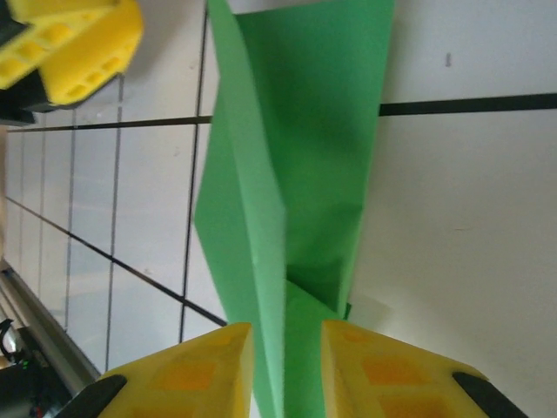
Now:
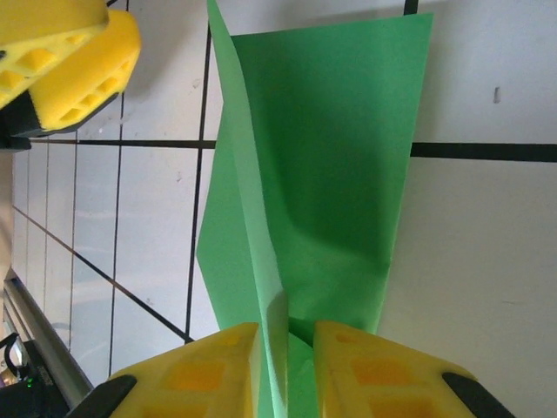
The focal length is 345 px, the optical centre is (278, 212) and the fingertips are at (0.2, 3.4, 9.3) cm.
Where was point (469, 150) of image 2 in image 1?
[426, 106]
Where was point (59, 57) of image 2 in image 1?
[75, 31]
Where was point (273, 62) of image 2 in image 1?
[268, 37]
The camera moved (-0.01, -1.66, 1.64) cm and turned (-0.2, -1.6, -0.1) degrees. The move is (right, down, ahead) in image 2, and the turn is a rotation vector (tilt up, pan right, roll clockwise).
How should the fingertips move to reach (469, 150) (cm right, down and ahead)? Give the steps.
Same point in image 1: (426, 106)
Lens distortion: small
With the camera's turn undone = (426, 106) rotated by (0.2, 1.6, 0.1) degrees = (438, 104)
Disparity in y = 104 - 150 = -46 px
Pixels from centre = 104 - 212 = -108 px
Depth = (focal length × move down - pixels from centre × move ahead) / disparity = (345 × (-1.66) - (-108) × 1.64) / (-46) = (-572.7 - (-177.12)) / (-46) = -395.58 / (-46) = 8.6 cm
Right of the camera = (x - centre x) × depth / focal length = (469 - 278) × 8.6 / 345 = 4.8 cm
Down from the camera = (y - centre y) × depth / focal length = (150 - 212) × 8.6 / 345 = -1.5 cm
From the fingertips = (right, down, depth) - fingertips = (4.8, -1.5, 8.6) - (0.2, 3.4, 9.3) = (4.6, -4.9, -0.7) cm
Between the fingers? no
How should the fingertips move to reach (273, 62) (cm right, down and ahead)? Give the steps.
Same point in image 1: (268, 37)
Lens distortion: small
With the camera's turn undone = (268, 37) rotated by (0.2, 1.6, 0.1) degrees = (278, 36)
Disparity in y = 36 - 62 = -26 px
Pixels from centre = 36 - 212 = -176 px
Depth = (focal length × move down - pixels from centre × move ahead) / disparity = (345 × (-1.66) - (-176) × 1.64) / (-26) = (-572.7 - (-288.64)) / (-26) = -284.06 / (-26) = 10.9 cm
Right of the camera = (x - centre x) × depth / focal length = (273 - 278) × 10.9 / 345 = -0.2 cm
Down from the camera = (y - centre y) × depth / focal length = (62 - 212) × 10.9 / 345 = -4.7 cm
From the fingertips = (right, down, depth) - fingertips = (-0.2, -4.7, 10.9) - (0.2, 3.4, 9.3) = (-0.4, -8.1, 1.6) cm
Between the fingers? no
